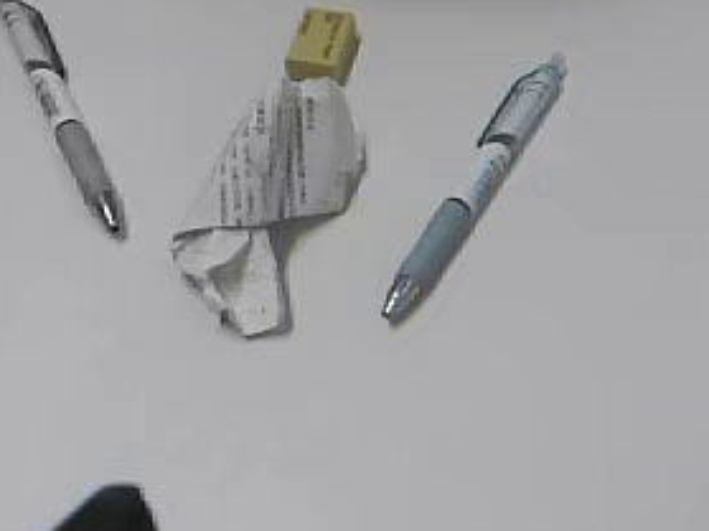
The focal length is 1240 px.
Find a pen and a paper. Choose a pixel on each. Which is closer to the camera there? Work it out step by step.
Pen: at (529, 100), depth ≈ 47.4 cm
Paper: at (293, 158), depth ≈ 43.0 cm
Compare the depths: 43.0 < 47.4
Closer to the camera: paper
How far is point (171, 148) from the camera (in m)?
0.464
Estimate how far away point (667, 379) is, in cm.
40.3
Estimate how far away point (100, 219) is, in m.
0.441
